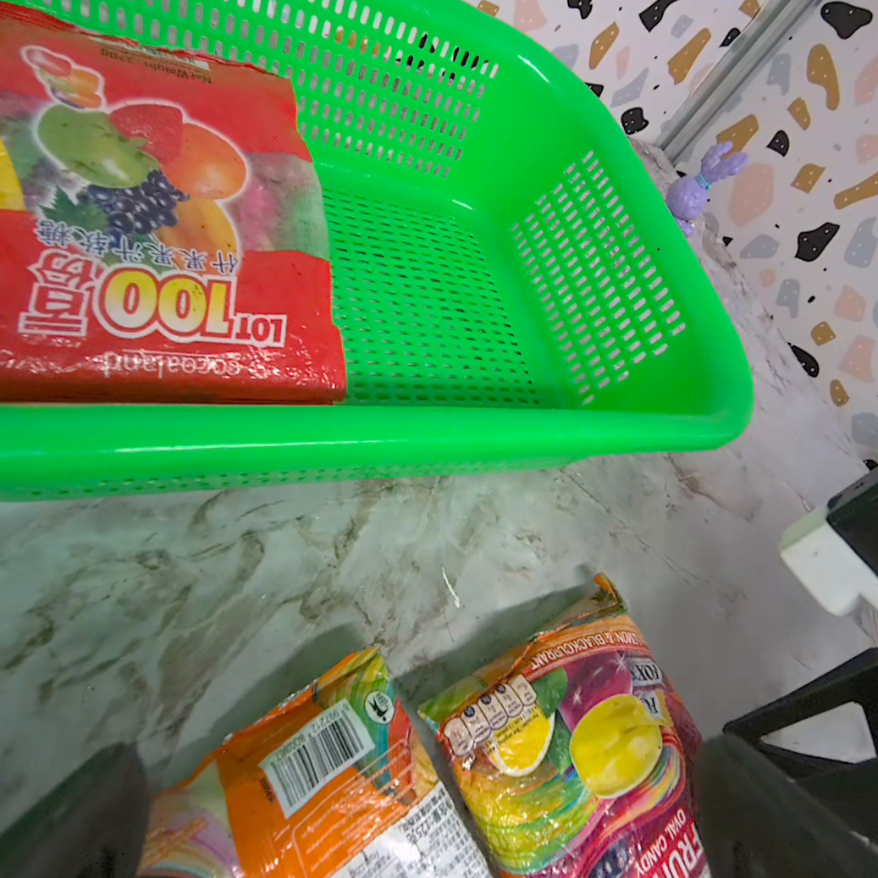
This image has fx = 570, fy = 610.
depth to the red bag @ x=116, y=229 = 189 mm
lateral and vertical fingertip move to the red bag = Left 101 mm, up 63 mm
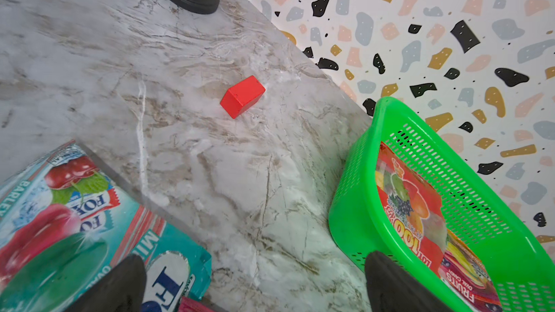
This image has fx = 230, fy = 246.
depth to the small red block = 290 mm
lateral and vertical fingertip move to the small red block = Left 14 mm, up 1 mm
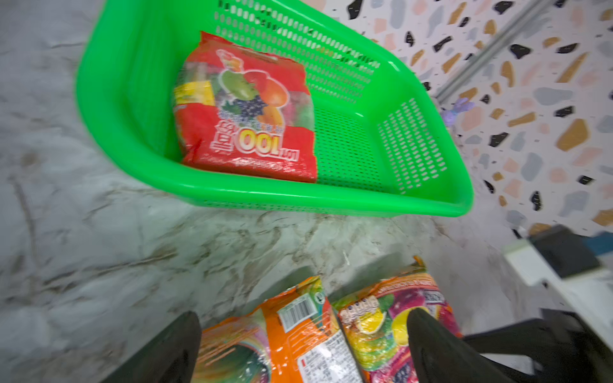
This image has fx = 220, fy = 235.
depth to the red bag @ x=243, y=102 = 206 mm
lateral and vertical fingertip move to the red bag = Left 57 mm, up 72 mm
